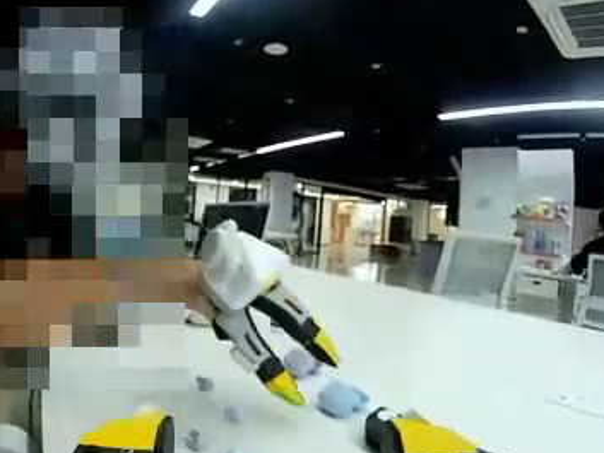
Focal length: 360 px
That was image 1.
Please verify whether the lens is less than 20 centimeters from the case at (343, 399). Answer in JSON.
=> {"value": false}
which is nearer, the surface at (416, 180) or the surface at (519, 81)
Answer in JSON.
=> {"value": "surface at (519, 81)"}
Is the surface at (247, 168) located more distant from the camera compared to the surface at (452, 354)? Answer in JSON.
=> {"value": true}
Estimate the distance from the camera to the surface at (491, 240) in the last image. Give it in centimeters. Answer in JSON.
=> {"value_cm": 150}
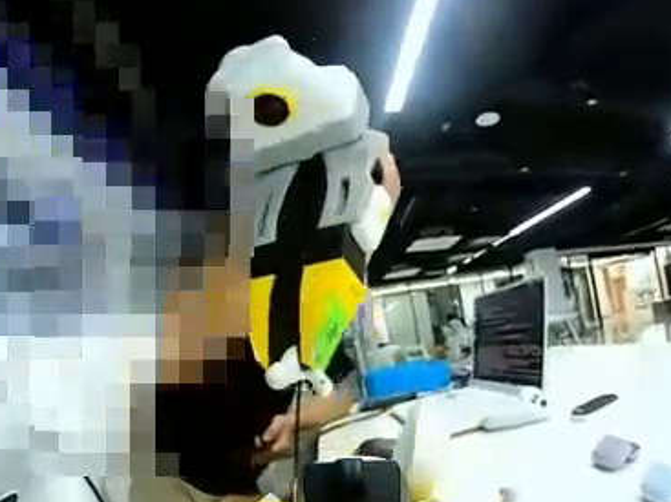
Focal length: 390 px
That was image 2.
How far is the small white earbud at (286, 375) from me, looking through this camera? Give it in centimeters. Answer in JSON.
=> {"value_cm": 16}
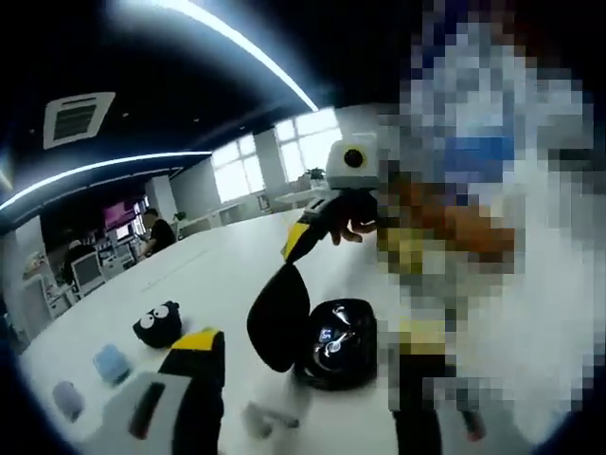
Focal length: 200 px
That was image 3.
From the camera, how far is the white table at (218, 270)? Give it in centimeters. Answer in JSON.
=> {"value_cm": 40}
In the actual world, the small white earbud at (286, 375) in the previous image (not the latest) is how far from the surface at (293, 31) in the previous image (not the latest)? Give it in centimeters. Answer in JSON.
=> {"value_cm": 248}
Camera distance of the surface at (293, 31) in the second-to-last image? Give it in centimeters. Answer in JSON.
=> {"value_cm": 215}
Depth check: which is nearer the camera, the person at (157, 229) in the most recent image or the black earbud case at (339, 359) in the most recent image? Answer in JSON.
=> {"value": "black earbud case"}
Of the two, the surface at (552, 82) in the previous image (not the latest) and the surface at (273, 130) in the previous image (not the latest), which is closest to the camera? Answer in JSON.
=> {"value": "surface at (273, 130) in the previous image (not the latest)"}
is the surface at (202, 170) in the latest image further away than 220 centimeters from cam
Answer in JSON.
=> {"value": true}
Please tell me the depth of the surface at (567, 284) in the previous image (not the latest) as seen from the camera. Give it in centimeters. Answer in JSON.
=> {"value_cm": 488}
